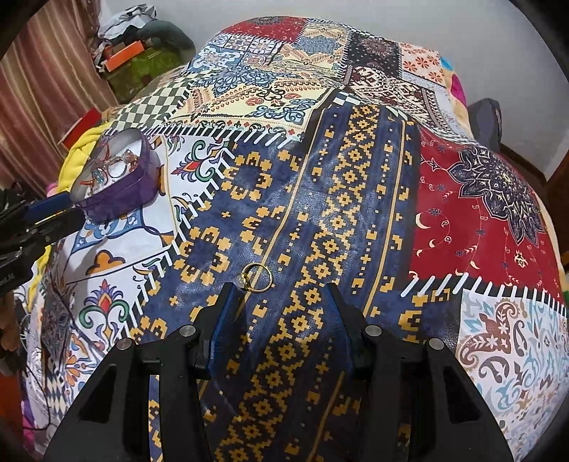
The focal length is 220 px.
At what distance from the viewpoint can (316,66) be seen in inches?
15.30

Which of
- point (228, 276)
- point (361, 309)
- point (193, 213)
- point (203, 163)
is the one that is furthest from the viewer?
point (203, 163)

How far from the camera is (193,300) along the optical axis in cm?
12.2

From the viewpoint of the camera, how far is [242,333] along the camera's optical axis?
111 mm

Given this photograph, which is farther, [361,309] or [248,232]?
[248,232]

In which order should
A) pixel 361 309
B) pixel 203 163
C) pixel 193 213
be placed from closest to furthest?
pixel 361 309
pixel 193 213
pixel 203 163

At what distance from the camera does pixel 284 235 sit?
14.3 centimetres

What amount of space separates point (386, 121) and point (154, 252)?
20.9 cm

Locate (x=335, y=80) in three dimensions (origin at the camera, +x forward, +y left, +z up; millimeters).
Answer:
(289, -95, 255)

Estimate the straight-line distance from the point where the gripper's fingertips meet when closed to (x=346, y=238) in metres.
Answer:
0.057

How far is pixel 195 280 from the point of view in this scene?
5.07 inches

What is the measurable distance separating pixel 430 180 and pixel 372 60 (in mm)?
450

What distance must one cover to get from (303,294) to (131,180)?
0.153 m

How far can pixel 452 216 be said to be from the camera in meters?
0.110

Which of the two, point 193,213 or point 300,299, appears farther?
point 193,213

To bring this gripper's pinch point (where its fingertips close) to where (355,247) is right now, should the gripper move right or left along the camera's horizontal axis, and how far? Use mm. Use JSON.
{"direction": "right", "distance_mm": 49}

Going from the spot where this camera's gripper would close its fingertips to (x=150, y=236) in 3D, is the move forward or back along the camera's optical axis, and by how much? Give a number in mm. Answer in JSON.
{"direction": "forward", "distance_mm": 21}

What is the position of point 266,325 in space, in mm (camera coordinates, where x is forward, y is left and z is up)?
(114, 6, -50)

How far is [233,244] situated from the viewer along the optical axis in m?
0.139

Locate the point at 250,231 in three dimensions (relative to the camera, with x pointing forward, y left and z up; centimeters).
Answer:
(14.5, 1.8, 0.2)

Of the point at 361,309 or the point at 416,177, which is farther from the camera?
the point at 416,177

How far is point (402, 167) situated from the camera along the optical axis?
14.1 cm

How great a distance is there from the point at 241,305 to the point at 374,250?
3.45 inches

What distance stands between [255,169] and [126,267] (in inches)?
4.98

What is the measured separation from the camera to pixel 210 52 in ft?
1.302

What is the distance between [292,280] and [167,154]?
173mm

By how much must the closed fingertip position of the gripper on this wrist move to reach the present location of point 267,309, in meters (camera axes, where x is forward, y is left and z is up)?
(-0.010, 0.007, -0.005)
